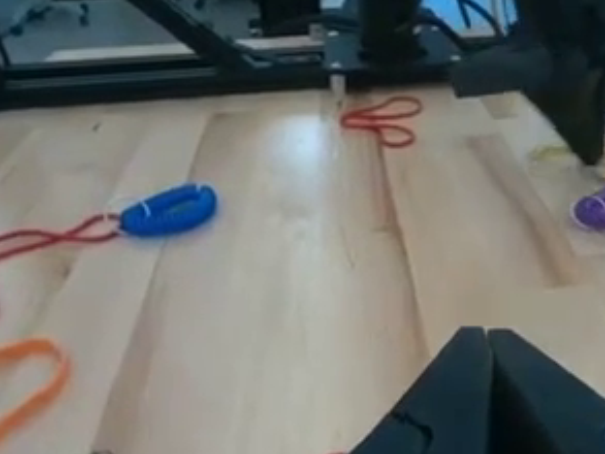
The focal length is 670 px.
### If I'm looking through this camera, how far away is pixel (444, 184) (inches)?
17.2 inches

### Distance of pixel (352, 151) from the lens (inches)?
19.6 inches

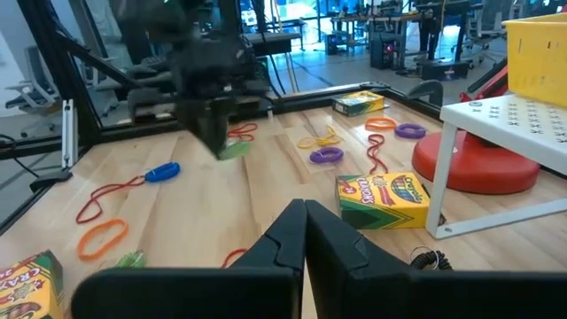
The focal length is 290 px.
### If I'm looking through this camera, how far away is pixel (269, 291) (inches)?
1.4 inches

### Distance of pixel (417, 166) from the lens (inches)?
16.0 inches

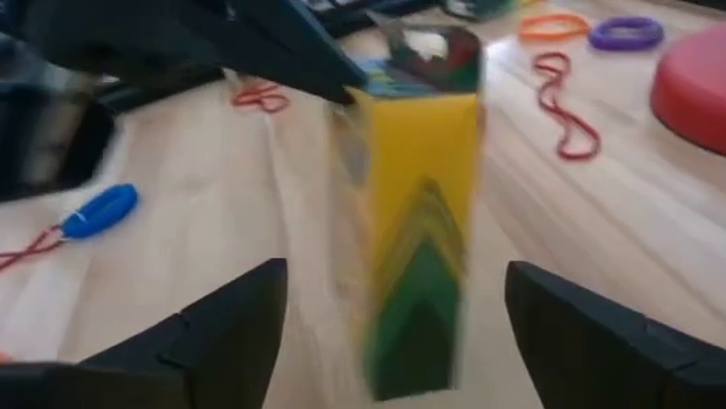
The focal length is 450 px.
### If I'm looking through this camera, how far away is pixel (544, 4) (inches)?
18.1 inches

### Distance of pixel (597, 369) from the lens (inches)?
2.8 inches

